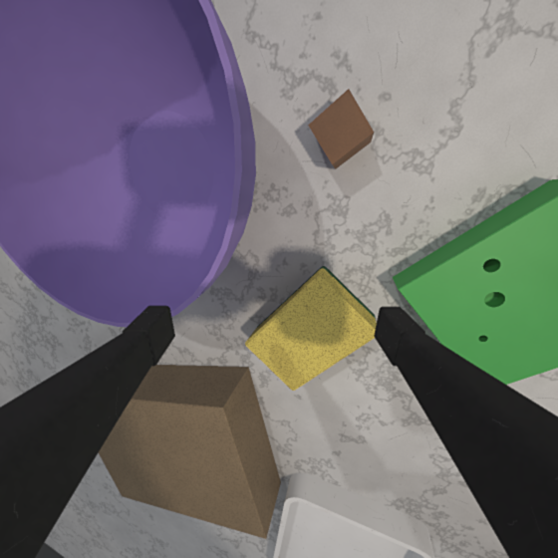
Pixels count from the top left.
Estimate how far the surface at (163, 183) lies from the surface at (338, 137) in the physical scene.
Approx. 14.3 centimeters.
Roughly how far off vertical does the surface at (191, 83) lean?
Approx. 51 deg.
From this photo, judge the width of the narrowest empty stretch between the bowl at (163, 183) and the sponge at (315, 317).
Approx. 5.2 centimeters.
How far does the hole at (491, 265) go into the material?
Approx. 1.2 centimeters.
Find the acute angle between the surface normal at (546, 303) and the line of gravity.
Approx. 0 deg.
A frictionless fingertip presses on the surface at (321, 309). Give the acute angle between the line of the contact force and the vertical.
Approx. 0 deg.
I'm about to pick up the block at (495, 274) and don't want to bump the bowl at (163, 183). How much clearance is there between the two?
Approx. 10.1 centimeters.
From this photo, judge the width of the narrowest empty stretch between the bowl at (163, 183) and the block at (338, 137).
Approx. 3.2 centimeters.
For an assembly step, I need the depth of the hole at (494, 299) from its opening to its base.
Approx. 0.7 centimeters.
